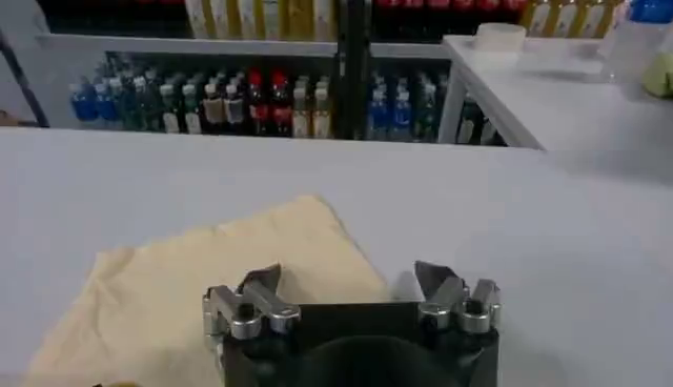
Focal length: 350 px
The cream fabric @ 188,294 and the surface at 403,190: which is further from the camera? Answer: The surface at 403,190
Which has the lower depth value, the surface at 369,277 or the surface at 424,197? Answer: The surface at 369,277
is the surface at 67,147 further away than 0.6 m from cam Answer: No
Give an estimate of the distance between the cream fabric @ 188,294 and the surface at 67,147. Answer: 0.258 m
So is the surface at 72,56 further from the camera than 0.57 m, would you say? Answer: Yes
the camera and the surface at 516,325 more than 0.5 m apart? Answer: No
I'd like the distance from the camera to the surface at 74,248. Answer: 0.239 m
